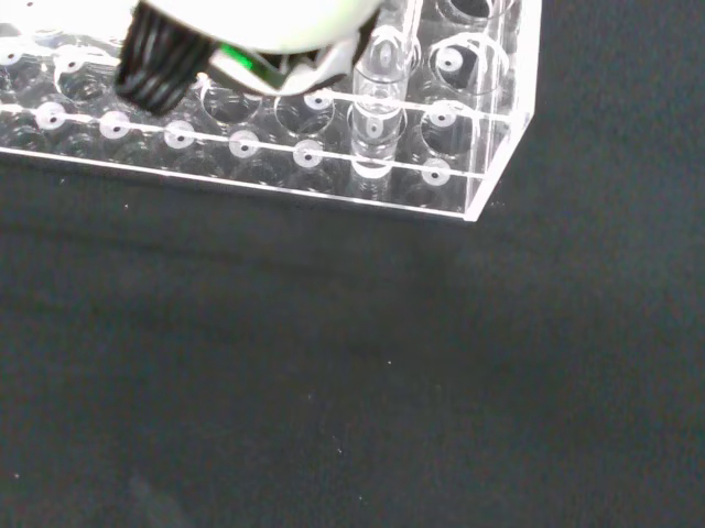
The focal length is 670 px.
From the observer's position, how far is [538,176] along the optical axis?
0.259m

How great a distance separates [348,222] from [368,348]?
0.157 ft

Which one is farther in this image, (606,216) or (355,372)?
(606,216)

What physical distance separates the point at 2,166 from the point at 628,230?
23.3 centimetres

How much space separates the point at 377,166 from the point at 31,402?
0.143m

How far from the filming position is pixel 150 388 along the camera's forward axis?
228 millimetres

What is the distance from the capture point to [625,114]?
269 millimetres

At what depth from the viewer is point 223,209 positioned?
24.9 cm

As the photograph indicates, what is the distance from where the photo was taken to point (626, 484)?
0.736 feet

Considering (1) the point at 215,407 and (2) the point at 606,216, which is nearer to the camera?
(1) the point at 215,407

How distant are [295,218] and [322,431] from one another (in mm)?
78

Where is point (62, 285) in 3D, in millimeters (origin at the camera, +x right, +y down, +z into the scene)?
(-103, 7, 238)

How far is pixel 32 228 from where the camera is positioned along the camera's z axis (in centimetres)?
24.4

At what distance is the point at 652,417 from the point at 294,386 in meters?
0.122

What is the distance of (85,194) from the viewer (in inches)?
9.80

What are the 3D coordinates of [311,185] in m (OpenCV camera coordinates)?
(-0.017, -0.030, 0.253)

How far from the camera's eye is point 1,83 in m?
0.246

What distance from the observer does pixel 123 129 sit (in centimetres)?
25.3

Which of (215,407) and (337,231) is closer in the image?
(215,407)

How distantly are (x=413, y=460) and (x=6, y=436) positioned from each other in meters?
0.133

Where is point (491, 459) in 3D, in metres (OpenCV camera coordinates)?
(0.045, 0.065, 0.225)
